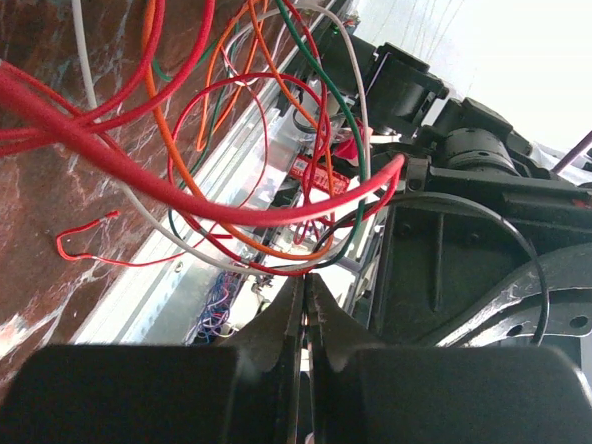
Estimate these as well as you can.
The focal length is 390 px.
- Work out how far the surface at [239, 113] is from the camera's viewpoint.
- Roughly 11.9 inches from the viewpoint.
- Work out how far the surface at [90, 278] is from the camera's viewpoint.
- Roughly 7.3 inches from the viewpoint.
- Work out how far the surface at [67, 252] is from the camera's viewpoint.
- Roughly 6.1 inches from the viewpoint.
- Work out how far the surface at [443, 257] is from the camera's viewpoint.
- Roughly 6.5 inches from the viewpoint.
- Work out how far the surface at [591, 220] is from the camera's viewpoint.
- Roughly 6.3 inches from the viewpoint.
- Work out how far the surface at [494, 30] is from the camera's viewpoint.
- Roughly 25.2 inches from the viewpoint.
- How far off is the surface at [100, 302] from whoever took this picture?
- I'd estimate 8.5 inches.
